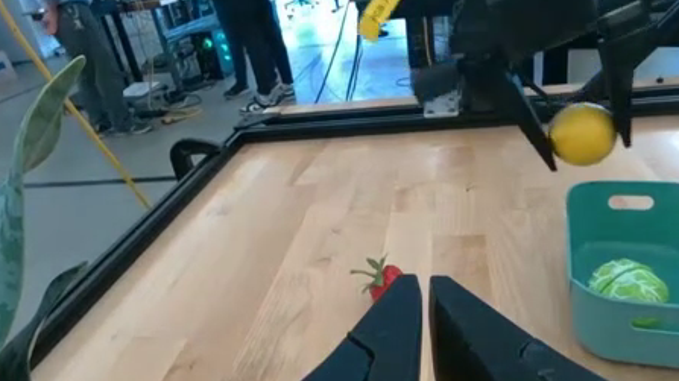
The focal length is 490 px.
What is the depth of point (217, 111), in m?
3.593
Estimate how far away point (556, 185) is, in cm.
52.5
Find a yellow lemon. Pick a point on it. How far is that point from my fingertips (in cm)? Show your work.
Where the fingertips would meet: pixel (428, 302), depth ≈ 11.0 cm
Yellow lemon: pixel (582, 128), depth ≈ 31.9 cm
Ahead = object depth - fingertip depth = 31.9 - 11.0 = 20.9 cm
Right of the fingertips ≈ 12.0 cm
Down from the fingertips ≈ -7.6 cm
Total distance = sqrt(ahead^2 + right^2 + down^2) = sqrt(20.9^2 + 12.0^2 + (-7.6)^2) = 25.3 cm
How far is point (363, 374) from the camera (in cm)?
6.4
